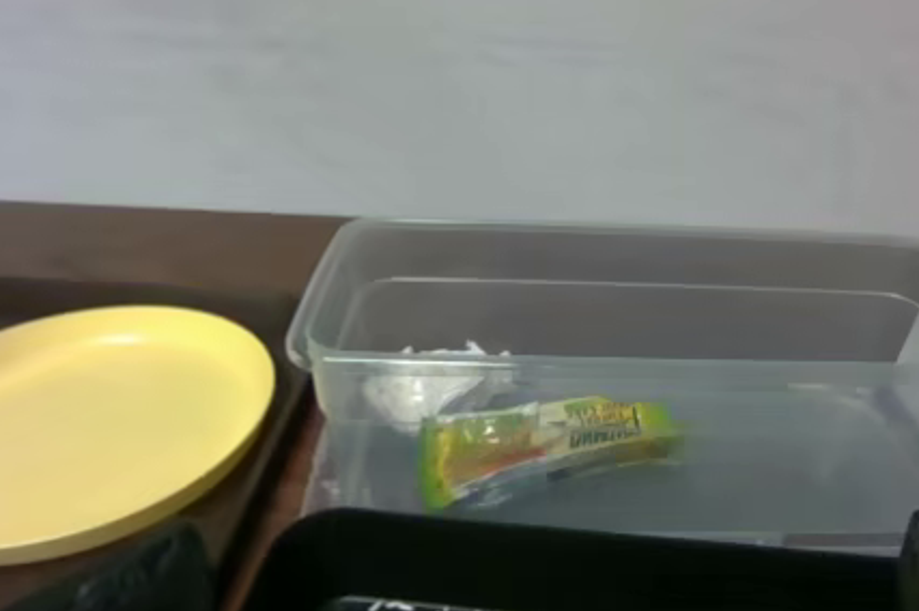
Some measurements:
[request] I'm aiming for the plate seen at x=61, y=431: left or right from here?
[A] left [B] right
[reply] A
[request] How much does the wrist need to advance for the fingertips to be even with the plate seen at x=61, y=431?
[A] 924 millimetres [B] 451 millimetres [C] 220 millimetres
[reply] C
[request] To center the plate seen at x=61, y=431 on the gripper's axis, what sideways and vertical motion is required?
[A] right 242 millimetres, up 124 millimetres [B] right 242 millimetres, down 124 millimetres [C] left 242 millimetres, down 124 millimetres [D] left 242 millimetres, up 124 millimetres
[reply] C
